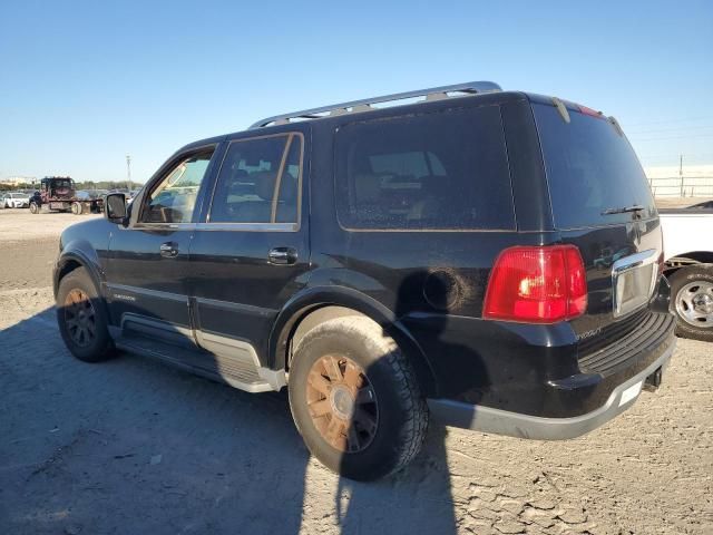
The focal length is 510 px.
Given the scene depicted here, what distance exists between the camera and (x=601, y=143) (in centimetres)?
280

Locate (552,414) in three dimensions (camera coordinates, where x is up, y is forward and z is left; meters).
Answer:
(-0.63, 2.20, -0.84)

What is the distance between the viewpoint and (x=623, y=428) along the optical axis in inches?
133

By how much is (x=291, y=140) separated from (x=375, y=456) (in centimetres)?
189

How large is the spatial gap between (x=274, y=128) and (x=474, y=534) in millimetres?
2550

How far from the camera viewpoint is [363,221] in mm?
2699

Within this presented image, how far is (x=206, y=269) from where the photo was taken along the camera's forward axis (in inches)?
136

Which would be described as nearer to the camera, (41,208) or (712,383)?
(712,383)

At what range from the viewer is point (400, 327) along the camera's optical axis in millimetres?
2486

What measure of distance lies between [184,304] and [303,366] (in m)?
1.25

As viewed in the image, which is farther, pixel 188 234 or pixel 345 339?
pixel 188 234

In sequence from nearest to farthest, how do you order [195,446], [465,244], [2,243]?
[465,244], [195,446], [2,243]

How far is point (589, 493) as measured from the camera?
8.71 feet

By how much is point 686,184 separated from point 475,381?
137 ft

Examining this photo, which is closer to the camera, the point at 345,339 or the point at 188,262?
the point at 345,339

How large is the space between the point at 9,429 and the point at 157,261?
1475mm

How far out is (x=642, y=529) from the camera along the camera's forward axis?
7.72 ft

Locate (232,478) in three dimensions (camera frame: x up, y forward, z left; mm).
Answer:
(-1166, 2834, 686)

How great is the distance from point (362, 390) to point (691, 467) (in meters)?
1.91

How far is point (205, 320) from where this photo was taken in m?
3.54

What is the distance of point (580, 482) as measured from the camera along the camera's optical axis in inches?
109

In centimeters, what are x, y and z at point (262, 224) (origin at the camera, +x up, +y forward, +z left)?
(27, 318, 58)

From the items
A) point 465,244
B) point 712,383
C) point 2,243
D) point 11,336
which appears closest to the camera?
point 465,244
